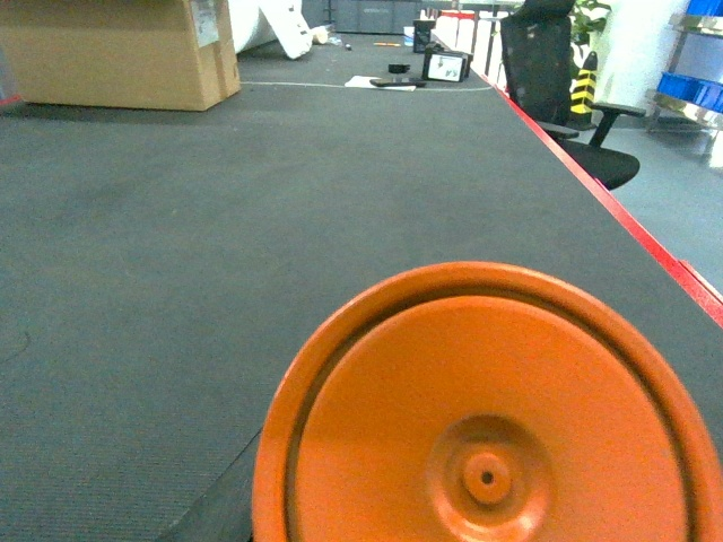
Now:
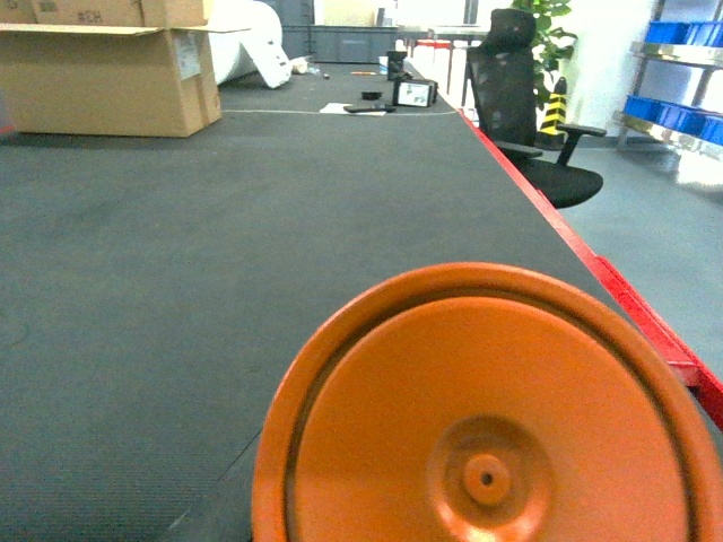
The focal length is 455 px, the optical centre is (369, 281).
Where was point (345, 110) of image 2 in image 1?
[371, 83]
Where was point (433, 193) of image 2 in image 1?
[477, 180]
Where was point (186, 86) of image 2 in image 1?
[204, 54]
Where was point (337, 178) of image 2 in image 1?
[369, 161]
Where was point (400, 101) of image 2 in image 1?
[431, 74]
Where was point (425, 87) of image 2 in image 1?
[458, 60]
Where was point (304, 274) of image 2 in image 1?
[342, 276]
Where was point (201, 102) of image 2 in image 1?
[219, 72]
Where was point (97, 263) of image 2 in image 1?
[108, 257]
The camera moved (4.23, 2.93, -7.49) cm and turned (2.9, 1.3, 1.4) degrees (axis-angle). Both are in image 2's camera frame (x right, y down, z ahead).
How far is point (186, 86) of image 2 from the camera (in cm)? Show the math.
Same point in image 1: (204, 54)
Lens distortion: small
Corrected for the turn = (204, 54) rotated by (-2.9, -1.3, -1.4) degrees = (191, 84)
Parallax in x = 191 - 186 = 5 px, too small to triangulate
Estimated depth: about 113.9 cm
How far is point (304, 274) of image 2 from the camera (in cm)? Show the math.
Same point in image 1: (342, 276)
Lens distortion: small
Corrected for the turn = (342, 276) rotated by (-2.9, -1.3, -1.4) degrees = (332, 300)
Parallax in x = 332 - 304 = 28 px
Pixels from centre = 332 - 369 = -37 px
Depth = (focal length * move right - pixels from centre * move ahead) / parallax = (455 * 4.23 - (-37) * (-7.49)) / 28 = (1924.65 - 277.13) / 28 = 1647.52 / 28 = 58.8 cm
